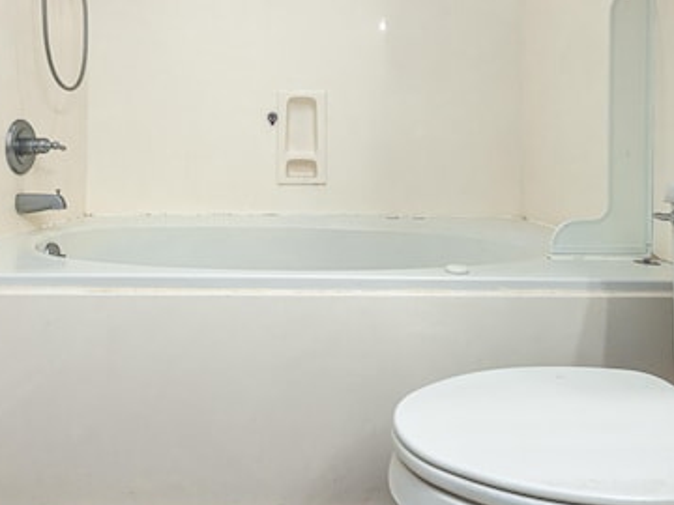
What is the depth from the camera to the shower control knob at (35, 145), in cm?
165.3
